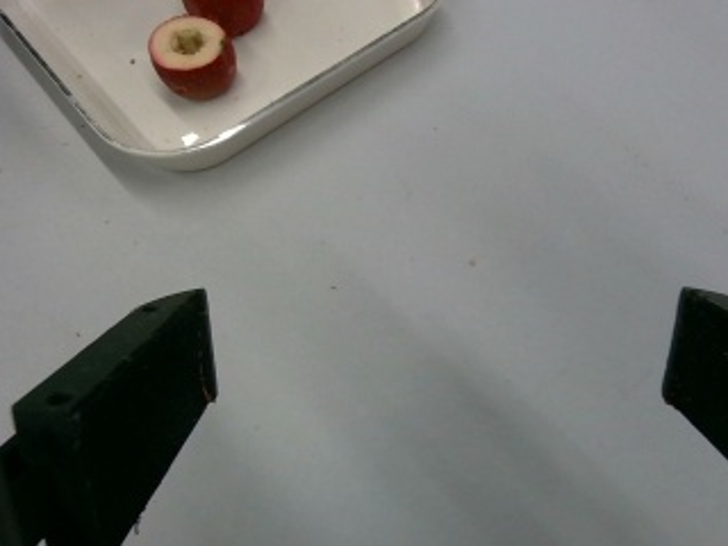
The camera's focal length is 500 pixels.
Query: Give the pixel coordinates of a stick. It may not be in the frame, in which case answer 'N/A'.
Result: N/A
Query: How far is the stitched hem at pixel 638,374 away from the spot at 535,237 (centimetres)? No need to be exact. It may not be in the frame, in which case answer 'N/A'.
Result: N/A
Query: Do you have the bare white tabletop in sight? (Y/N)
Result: Y.
